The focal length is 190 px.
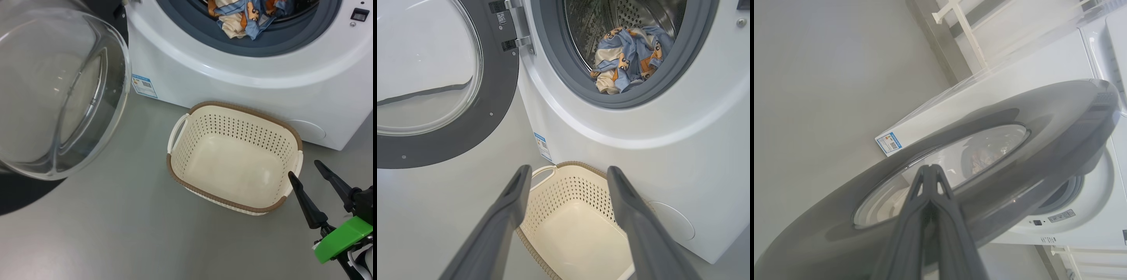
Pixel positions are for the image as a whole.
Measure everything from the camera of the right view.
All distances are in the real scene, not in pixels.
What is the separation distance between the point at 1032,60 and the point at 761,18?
2.581 ft

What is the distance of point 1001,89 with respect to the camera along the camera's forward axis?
42.2cm

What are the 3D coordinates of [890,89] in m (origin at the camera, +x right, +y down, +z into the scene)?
(-0.224, -0.223, 0.828)

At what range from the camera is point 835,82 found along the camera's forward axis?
2.141ft

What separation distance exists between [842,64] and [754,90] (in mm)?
294

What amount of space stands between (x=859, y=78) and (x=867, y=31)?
25.5 centimetres

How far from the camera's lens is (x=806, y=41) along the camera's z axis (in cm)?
61.4

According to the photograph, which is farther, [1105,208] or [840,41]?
[840,41]

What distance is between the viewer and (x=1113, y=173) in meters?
0.416

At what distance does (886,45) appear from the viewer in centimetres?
87.8

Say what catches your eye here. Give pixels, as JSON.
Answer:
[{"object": "door", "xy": [959, 170]}, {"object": "white rack", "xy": [967, 35]}]

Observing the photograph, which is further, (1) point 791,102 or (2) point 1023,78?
(1) point 791,102

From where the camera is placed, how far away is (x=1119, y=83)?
1.071ft

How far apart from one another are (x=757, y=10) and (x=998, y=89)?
762 mm

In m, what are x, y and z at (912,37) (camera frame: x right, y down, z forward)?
(-0.157, -0.576, 1.041)

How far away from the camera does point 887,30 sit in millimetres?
907

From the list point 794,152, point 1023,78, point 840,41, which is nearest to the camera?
point 1023,78

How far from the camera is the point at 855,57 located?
0.734 m
